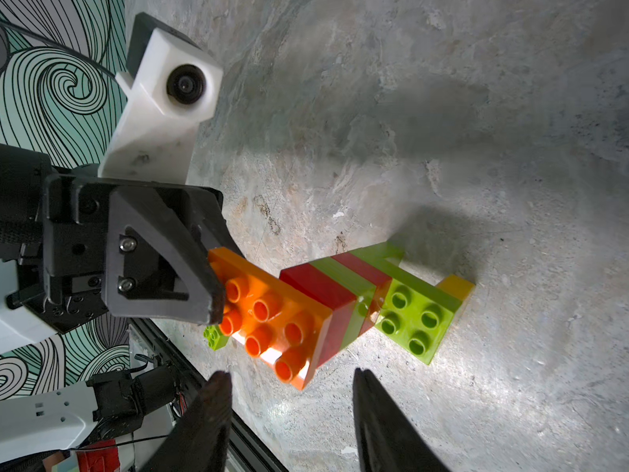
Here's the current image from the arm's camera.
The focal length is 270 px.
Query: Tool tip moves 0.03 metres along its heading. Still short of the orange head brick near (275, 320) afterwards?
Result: No
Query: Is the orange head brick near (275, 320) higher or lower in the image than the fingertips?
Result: Higher
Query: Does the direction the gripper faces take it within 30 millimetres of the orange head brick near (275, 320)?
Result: Yes
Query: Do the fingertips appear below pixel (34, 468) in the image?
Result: No
